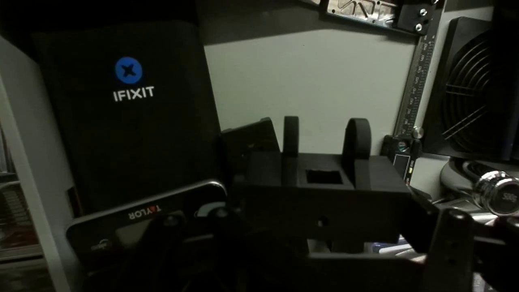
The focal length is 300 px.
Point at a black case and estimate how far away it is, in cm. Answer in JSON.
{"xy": [134, 134], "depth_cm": 26.0}
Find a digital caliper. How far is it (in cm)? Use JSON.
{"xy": [416, 85], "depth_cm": 28.3}
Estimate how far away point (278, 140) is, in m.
0.297
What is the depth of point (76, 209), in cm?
28.6
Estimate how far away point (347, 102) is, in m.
0.290
